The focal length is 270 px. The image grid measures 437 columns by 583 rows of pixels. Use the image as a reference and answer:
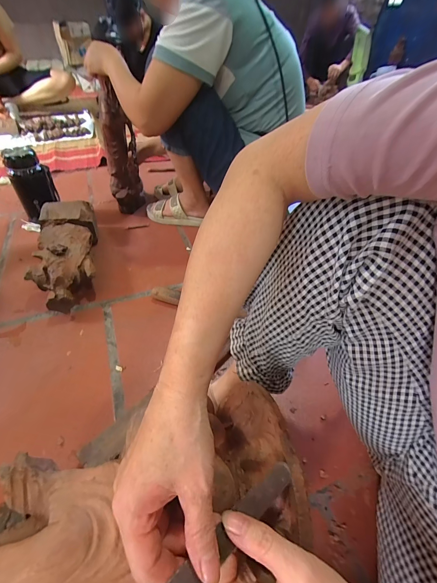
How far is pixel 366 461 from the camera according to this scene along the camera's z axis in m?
0.453

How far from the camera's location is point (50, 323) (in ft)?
2.017

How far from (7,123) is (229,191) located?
1697mm

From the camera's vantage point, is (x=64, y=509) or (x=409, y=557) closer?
(x=64, y=509)

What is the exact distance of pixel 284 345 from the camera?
0.330 m

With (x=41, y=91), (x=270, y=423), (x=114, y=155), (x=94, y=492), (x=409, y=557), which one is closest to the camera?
(x=94, y=492)

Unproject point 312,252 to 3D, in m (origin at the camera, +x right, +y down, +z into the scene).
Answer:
(0.087, -0.037, 0.254)

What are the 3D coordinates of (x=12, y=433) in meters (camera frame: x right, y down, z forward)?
(-0.342, 0.236, 0.454)

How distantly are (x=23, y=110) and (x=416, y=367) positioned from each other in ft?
7.017

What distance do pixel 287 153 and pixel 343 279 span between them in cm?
11.4

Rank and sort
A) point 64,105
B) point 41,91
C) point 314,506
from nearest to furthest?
point 314,506
point 41,91
point 64,105

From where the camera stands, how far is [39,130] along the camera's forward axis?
1.369 m

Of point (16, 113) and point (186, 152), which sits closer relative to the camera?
point (186, 152)

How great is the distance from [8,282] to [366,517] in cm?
88.1

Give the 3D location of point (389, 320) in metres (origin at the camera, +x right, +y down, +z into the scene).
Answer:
(0.159, 0.027, 0.253)

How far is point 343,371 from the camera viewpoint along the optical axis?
338mm

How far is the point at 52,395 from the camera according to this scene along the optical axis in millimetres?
505

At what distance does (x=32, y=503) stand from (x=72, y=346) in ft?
1.215

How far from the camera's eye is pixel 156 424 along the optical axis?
7.70 inches

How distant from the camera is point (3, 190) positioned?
0.992 metres

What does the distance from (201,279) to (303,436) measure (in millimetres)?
397

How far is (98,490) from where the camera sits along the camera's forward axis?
0.238m

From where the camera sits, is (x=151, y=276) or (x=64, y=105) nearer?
(x=151, y=276)
